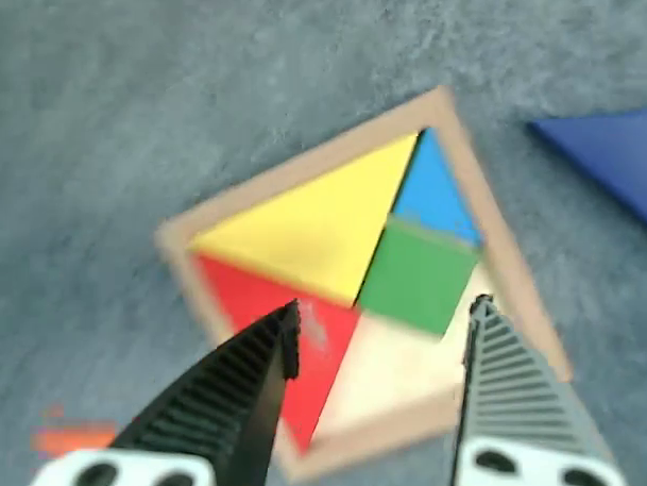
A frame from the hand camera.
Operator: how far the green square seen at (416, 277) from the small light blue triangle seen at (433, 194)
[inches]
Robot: 1.2 inches.
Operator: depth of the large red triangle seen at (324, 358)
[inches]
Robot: 7.3 inches.
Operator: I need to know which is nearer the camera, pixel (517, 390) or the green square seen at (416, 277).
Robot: Pixel (517, 390).
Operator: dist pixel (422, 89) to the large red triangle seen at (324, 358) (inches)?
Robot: 4.2 inches.
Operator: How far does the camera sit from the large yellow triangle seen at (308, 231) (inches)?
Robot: 7.0 inches.
